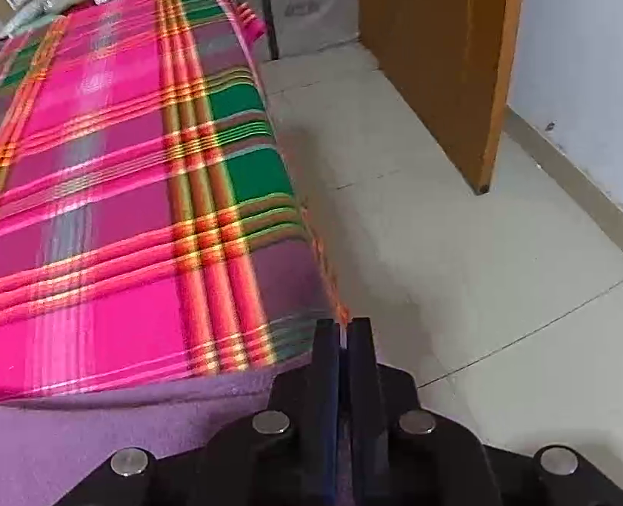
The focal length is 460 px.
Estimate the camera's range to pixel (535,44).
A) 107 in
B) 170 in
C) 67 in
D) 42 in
D)
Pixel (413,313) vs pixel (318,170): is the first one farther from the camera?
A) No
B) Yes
A)
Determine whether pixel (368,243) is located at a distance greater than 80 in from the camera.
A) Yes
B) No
B)
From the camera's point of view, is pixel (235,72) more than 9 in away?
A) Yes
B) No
A)
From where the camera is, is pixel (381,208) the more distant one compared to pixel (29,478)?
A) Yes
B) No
A)
